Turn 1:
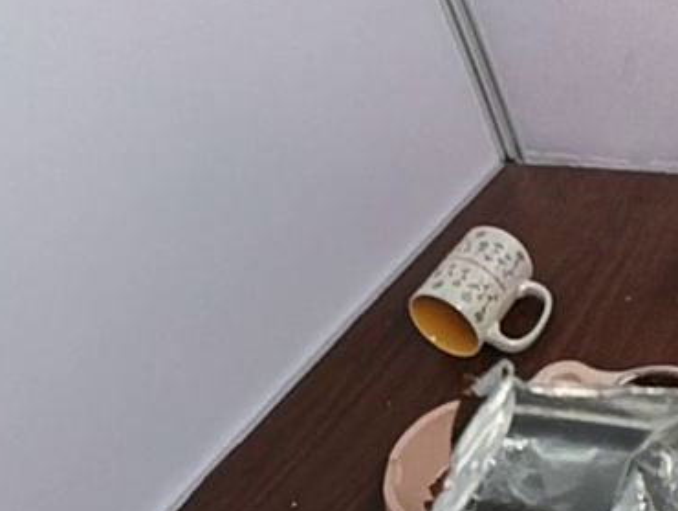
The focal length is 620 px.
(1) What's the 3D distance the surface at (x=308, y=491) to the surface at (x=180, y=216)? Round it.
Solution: 32 cm
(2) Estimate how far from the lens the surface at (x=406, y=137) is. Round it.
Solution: 85 cm
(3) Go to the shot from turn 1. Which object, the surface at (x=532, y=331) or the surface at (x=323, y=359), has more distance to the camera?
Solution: the surface at (x=323, y=359)
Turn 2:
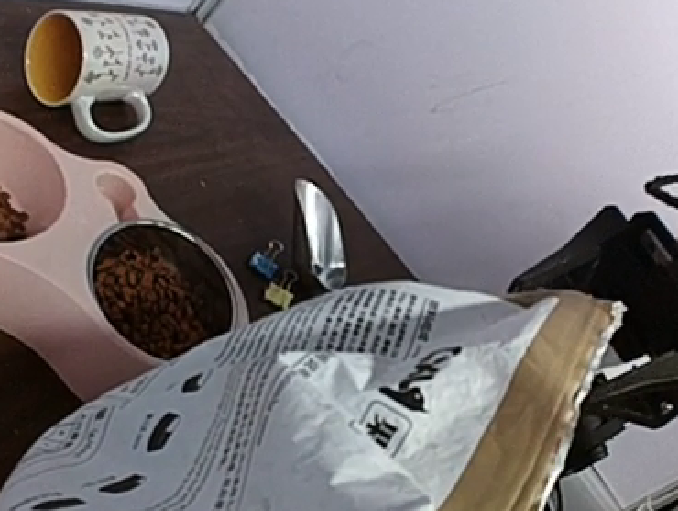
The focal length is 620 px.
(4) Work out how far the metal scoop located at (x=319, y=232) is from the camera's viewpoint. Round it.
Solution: 60 cm
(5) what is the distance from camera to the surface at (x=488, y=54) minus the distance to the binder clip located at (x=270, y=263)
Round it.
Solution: 18 cm
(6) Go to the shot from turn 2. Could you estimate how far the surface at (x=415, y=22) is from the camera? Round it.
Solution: 80 cm
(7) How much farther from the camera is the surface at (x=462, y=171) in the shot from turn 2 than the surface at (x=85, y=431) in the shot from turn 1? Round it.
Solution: 21 cm
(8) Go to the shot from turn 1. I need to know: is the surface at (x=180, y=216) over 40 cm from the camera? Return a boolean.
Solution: true
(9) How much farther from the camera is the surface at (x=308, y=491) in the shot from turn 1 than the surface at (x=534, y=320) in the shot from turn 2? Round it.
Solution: 34 cm
